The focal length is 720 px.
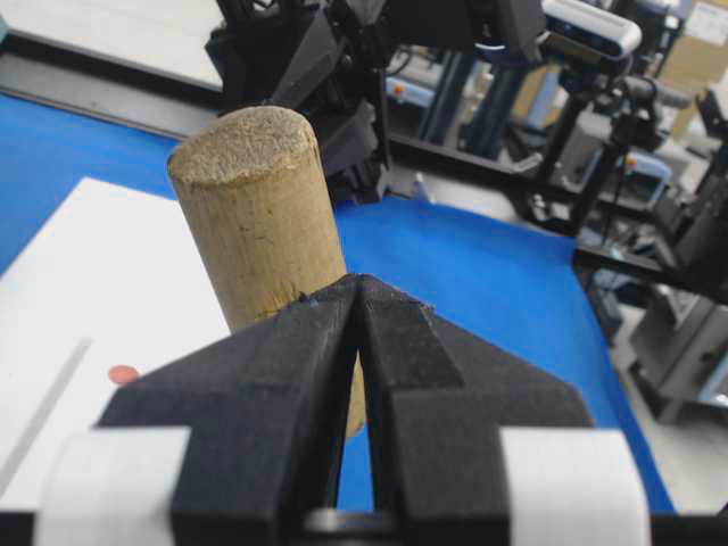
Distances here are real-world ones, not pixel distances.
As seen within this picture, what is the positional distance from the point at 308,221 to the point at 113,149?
559mm

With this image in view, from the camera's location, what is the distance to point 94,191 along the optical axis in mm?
641

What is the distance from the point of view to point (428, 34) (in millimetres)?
387

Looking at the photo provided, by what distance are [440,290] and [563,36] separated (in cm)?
24.4

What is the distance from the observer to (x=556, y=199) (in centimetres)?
93.3

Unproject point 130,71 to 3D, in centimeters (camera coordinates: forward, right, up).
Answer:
(87.5, -26.9, 24.1)

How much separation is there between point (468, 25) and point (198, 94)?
0.572 metres

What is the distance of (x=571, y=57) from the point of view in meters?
0.581

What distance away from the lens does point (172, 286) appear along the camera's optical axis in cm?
55.9

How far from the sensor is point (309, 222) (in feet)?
0.716

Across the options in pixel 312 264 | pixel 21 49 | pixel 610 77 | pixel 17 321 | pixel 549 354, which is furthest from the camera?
pixel 21 49

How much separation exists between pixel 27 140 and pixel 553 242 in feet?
1.813

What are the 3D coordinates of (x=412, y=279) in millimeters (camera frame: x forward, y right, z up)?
(679, 56, -9)

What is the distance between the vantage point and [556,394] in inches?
2.52

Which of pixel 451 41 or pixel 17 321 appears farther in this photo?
pixel 17 321

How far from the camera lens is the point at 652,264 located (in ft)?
2.728

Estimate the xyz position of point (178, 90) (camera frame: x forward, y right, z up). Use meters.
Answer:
(0.880, -0.212, 0.218)

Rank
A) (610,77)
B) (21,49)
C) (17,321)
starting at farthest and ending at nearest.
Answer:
(21,49) → (610,77) → (17,321)

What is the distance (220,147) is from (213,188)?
1.9 centimetres

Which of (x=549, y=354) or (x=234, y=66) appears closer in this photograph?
(x=549, y=354)

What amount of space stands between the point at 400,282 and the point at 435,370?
0.593 m

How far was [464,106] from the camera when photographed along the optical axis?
1.907m
